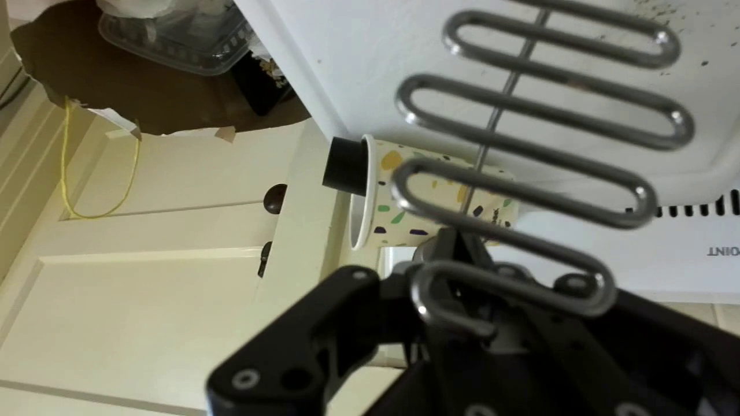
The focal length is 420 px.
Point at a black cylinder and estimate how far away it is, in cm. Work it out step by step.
Position in the image: (345, 172)
Edge pixels: (343, 190), (350, 139)
Size in the image = √((350 − 343)² + (190 − 139)²) = 51 px
Real size ≈ 3.7 cm
Depth = focal length × real size ÷ size in the image = 420 × 3.7 ÷ 51 = 30.5 cm
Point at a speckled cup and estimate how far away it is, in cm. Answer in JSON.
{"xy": [384, 227], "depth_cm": 27.7}
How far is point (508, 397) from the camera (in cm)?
7.4
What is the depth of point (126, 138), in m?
1.124
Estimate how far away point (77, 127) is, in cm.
121.1
